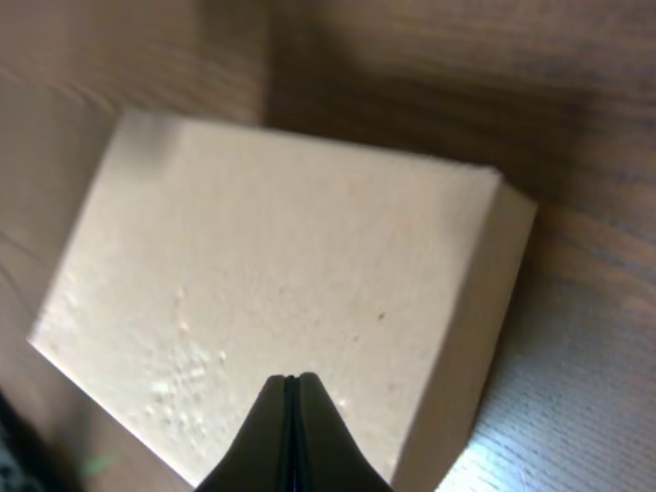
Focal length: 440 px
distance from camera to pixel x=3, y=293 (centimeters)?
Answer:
~53.4 cm
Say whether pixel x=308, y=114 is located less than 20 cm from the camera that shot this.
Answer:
no
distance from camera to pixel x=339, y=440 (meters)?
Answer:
~0.068 m
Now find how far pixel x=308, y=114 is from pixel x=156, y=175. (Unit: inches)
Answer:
~4.5 in
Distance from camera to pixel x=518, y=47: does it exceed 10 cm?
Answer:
yes
